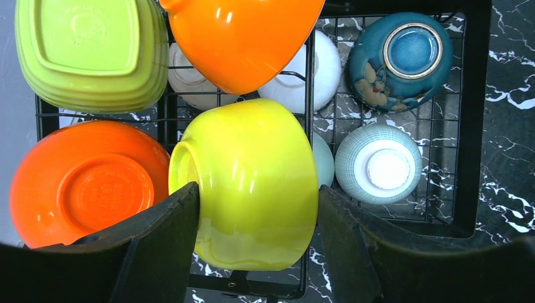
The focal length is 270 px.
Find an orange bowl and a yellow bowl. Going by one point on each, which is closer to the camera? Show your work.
Orange bowl: at (89, 179), depth: about 16.1 cm
Yellow bowl: at (242, 153), depth: about 13.3 cm
Compare the depths: 13.3 < 16.1
Closer: yellow bowl
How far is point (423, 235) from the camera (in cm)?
32.6
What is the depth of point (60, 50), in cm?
16.9
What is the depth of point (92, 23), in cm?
17.3
